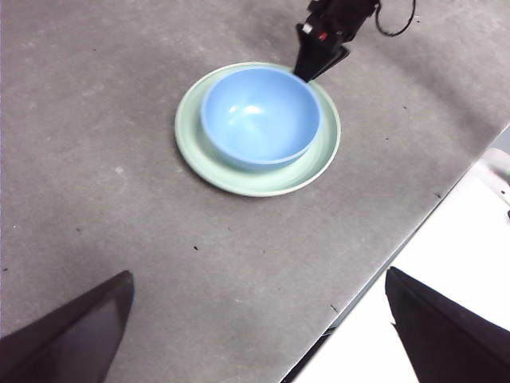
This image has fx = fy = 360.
In this wrist-cam shot, is the green plate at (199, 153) right of the fingers? Yes or no?
=> No
What about the blue bowl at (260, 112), within 50 cm of the jaw tips? Yes or no?
=> Yes
Along the tool's pointing axis, how far past the tip is the green plate (cm)? Reply in plain English.
=> Approx. 33.0 cm.
